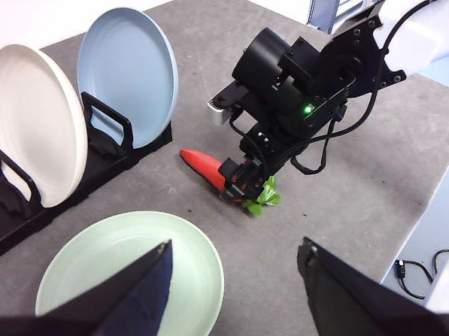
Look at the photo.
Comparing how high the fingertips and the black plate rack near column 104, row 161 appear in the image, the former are lower.
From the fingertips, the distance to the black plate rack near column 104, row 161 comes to 44.0 centimeters.
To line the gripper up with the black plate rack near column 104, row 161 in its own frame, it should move 20.2 centimeters to the left and 8.3 centimeters down.
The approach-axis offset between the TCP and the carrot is 37.9 centimeters.
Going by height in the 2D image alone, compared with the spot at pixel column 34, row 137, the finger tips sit lower.
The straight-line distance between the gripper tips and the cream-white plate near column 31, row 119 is 43.0 centimeters.
